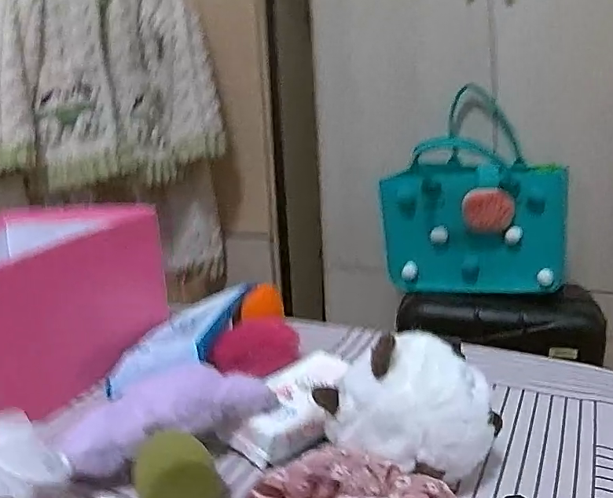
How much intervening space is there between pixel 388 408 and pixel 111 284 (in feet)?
0.800

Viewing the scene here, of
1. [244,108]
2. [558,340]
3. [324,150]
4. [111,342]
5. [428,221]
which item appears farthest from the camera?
[244,108]

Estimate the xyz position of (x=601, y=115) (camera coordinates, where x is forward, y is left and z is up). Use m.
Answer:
(0.950, -0.524, 0.264)

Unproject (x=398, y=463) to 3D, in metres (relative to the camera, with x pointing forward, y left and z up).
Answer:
(0.243, -0.041, -0.094)

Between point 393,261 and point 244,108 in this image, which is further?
point 244,108

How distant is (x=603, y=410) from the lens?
328 mm

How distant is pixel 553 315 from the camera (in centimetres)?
86.5

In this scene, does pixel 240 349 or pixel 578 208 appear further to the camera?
pixel 578 208

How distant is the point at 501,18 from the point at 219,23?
2.092 ft

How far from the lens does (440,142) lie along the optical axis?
785 mm

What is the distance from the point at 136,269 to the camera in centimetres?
43.4

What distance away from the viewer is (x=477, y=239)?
917mm

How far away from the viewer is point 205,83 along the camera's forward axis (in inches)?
48.17

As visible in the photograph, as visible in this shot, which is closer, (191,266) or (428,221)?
(428,221)

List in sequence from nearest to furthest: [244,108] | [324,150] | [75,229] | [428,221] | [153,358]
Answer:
[153,358] < [75,229] < [428,221] < [324,150] < [244,108]

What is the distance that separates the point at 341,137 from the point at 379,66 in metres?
0.162

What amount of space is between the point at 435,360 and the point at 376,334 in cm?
21.2

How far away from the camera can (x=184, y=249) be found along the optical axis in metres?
1.363

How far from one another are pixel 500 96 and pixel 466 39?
0.401 ft

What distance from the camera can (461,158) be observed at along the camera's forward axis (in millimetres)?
1048

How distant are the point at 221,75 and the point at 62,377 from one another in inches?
42.86

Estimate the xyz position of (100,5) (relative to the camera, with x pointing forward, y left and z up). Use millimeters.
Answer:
(1065, 406, 512)

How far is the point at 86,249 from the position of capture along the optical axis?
14.97 inches
